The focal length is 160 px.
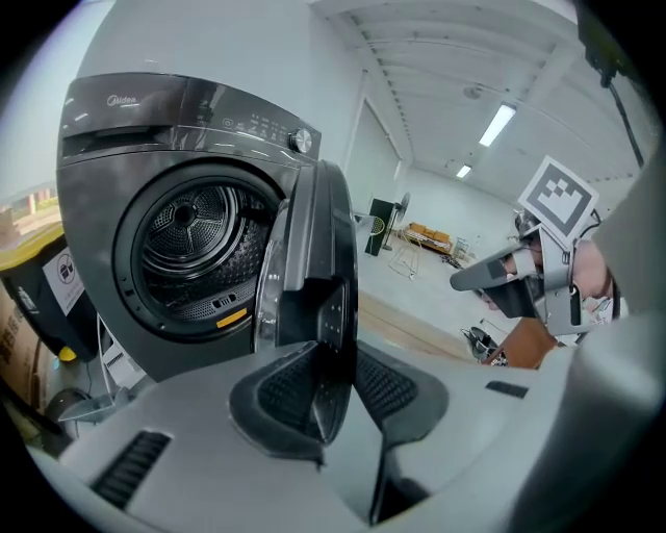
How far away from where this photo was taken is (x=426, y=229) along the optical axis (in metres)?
4.888

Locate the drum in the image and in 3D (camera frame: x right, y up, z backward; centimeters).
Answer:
[193,245], at (-65.1, 10.1, -58.7)

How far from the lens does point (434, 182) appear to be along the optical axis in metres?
4.263

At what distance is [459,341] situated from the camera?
46.63 inches

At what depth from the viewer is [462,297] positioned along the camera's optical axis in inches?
87.18

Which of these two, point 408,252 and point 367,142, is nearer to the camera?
point 367,142

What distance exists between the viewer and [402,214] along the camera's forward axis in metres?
3.398

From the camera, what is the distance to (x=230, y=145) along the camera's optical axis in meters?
0.214

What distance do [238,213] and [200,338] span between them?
595 millimetres

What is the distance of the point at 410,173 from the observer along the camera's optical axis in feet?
15.001

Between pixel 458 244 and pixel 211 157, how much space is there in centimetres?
612.7

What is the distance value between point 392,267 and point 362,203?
1369mm

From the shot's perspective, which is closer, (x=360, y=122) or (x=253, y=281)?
(x=253, y=281)

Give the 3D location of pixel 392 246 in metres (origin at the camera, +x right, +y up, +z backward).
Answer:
(1.624, 0.553, -4.027)

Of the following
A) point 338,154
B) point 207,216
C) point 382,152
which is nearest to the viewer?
point 207,216

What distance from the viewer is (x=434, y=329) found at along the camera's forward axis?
3.997 feet

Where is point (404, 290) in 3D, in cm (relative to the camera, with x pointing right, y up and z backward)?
(96.8, -32.7, -198.5)

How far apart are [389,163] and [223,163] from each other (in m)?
4.279
